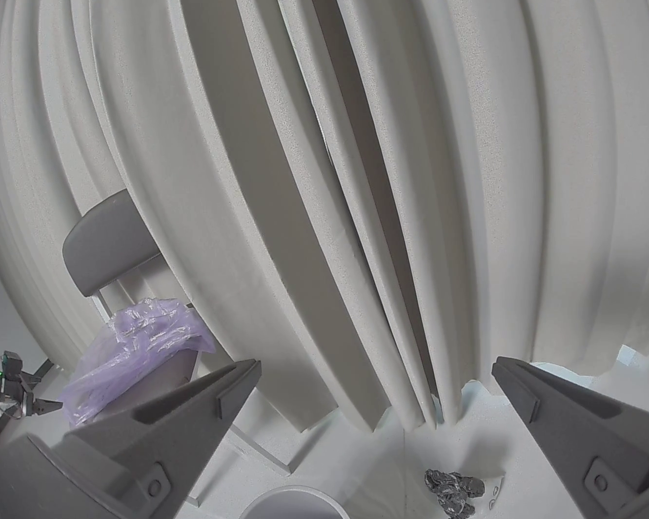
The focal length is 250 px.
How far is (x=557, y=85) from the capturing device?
0.22 meters

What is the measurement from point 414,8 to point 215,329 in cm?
67.1

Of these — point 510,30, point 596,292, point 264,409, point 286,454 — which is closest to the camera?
point 510,30

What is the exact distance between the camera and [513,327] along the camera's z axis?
0.41 m

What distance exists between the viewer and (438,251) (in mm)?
340

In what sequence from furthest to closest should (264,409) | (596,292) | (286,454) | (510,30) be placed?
(264,409), (286,454), (596,292), (510,30)

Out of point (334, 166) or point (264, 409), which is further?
point (264, 409)

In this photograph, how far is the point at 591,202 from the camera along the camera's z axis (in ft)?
0.87

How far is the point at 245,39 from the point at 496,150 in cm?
38.2

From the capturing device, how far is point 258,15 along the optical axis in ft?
0.71

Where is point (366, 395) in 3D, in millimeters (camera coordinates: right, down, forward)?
(92, 332, 571)

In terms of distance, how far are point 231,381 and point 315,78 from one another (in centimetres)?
28.2

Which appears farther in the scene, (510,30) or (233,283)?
(233,283)

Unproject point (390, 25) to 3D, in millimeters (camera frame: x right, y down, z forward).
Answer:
(67, -281, 222)

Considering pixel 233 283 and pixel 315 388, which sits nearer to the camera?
pixel 233 283

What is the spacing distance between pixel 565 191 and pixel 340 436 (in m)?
0.81

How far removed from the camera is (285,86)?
25.6cm

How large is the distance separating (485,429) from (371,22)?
0.83m

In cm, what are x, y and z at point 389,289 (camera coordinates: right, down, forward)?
(9.1, 4.5, 35.2)

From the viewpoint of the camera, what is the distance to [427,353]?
0.44 m

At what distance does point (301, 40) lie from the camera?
22.1cm

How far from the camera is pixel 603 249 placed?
0.917 ft

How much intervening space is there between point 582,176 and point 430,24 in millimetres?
343
